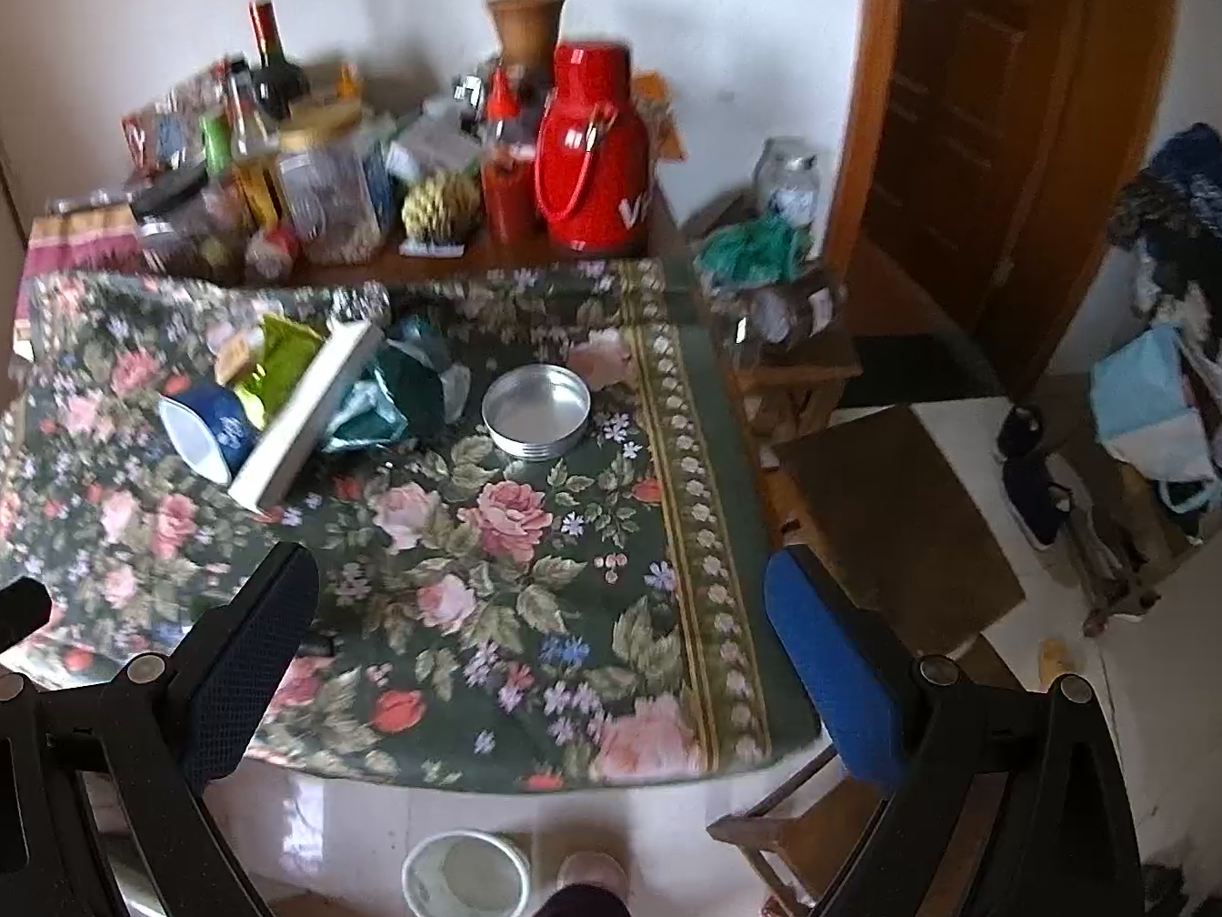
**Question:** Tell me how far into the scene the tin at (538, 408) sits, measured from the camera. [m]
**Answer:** 0.385

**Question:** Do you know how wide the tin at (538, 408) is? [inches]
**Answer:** 2.9

